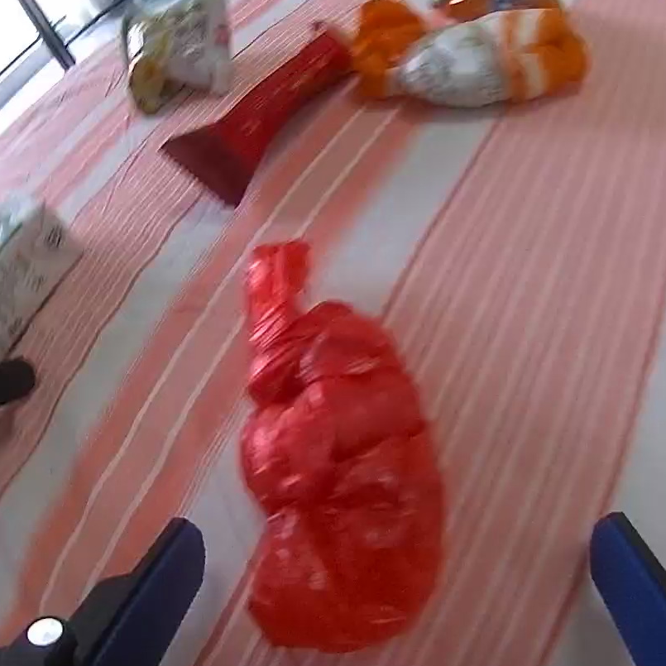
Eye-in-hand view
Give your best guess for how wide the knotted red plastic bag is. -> About 1.8 inches
